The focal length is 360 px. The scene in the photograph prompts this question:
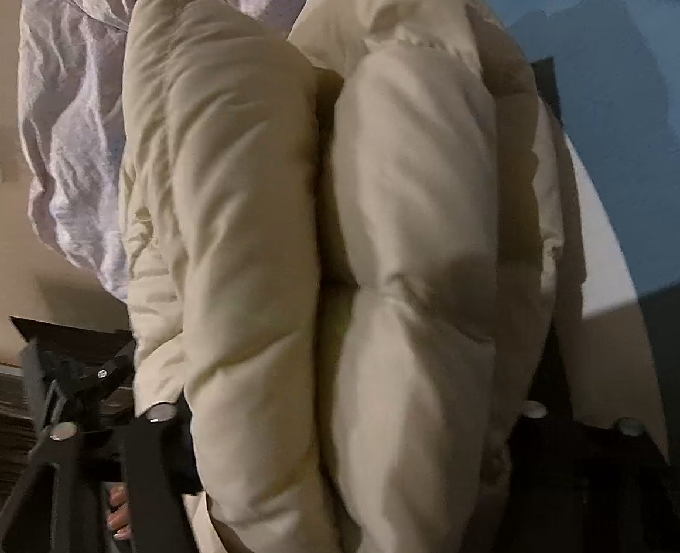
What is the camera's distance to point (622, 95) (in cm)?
7.5

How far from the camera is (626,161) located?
76 mm

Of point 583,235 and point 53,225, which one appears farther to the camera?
point 53,225

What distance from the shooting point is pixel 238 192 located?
6.3 cm

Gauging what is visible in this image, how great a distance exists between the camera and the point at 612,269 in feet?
0.264

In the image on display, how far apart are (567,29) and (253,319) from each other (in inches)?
5.52

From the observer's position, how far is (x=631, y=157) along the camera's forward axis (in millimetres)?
75

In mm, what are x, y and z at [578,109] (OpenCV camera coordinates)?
(78, -53, 89)

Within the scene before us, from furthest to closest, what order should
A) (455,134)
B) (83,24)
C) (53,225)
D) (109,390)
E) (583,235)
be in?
(53,225)
(83,24)
(109,390)
(583,235)
(455,134)

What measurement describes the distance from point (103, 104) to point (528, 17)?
432 millimetres

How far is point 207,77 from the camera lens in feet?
0.206

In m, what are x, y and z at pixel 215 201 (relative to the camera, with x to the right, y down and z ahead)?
(-0.023, -0.014, 0.062)

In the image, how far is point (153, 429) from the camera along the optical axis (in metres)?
0.074

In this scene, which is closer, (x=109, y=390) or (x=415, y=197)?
(x=415, y=197)

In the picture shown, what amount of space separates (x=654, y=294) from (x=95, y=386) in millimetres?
298

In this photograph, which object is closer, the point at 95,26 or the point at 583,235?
the point at 583,235

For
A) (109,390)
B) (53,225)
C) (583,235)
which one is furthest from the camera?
(53,225)

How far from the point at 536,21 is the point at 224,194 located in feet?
0.438

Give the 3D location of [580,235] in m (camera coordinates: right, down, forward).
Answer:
(0.072, -0.011, 0.090)

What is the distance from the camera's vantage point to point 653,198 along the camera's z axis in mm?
70

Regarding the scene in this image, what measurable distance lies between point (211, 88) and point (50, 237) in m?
0.770

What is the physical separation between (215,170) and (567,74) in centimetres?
11.6

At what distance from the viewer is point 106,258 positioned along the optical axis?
0.628 m
